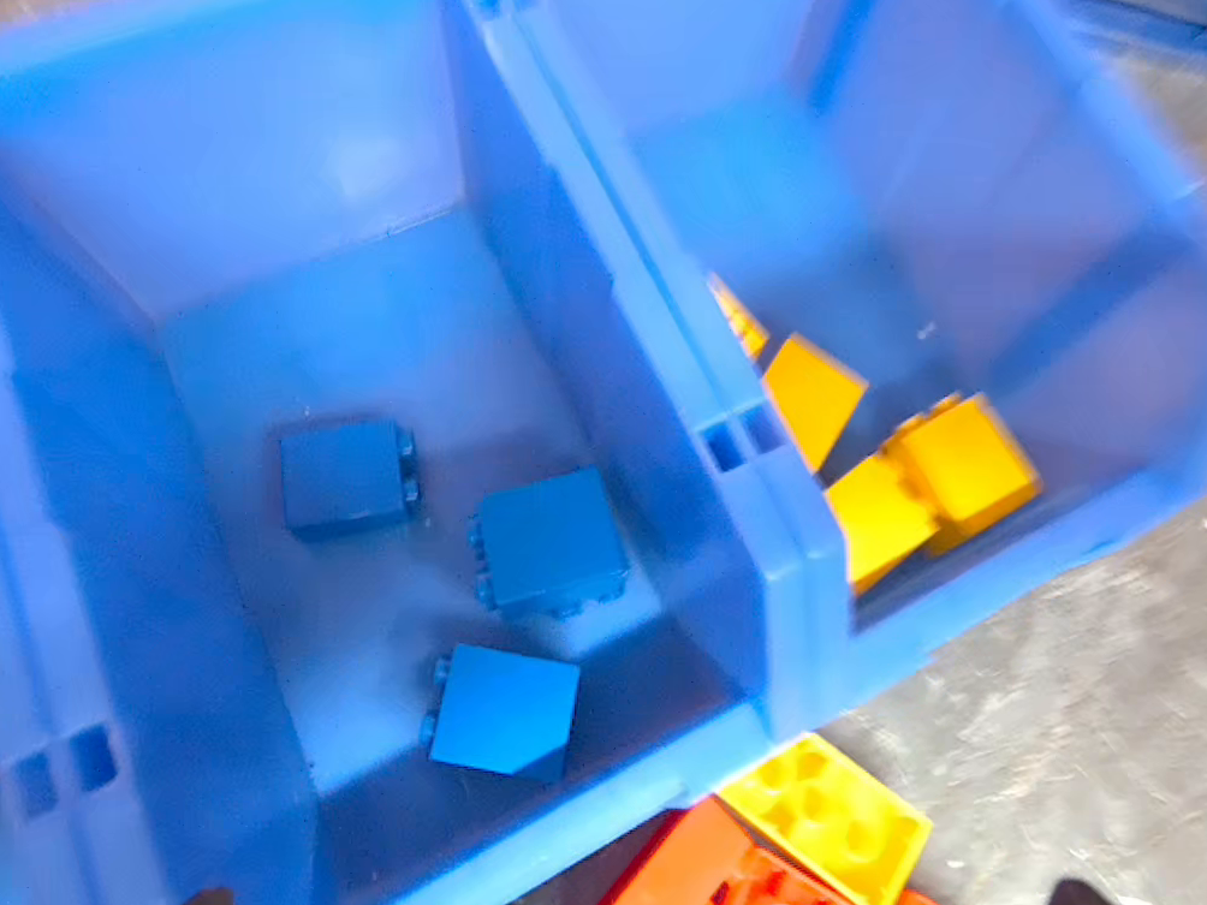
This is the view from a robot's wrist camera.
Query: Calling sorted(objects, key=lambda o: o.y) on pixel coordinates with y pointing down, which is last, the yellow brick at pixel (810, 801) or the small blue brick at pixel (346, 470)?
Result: The yellow brick.
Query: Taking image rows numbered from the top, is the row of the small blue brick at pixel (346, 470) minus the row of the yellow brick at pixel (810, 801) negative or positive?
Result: Negative.
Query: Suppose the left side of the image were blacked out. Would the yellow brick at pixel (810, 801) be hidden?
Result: No.
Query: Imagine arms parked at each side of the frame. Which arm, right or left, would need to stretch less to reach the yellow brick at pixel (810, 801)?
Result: Right.
